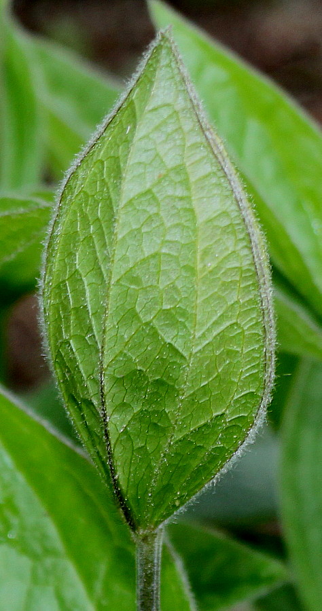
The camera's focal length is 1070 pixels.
what is distance of the leaf pair @ [159, 298] to the camera
I need it in inches.
-> 4 in.
In this picture, how far from the camera is the surface at [74, 276]?
Options: 2 in | 3 in | 4 in | 7 in
-> 4 in
Find the depth of the surface at [77, 250]. I need it in inches.
-> 4 in.
The surface at [102, 377] — depth?
Options: 8 in | 4 in
-> 4 in
What depth does the camera see the surface at [111, 191] at?
Options: 2 in | 4 in
-> 4 in
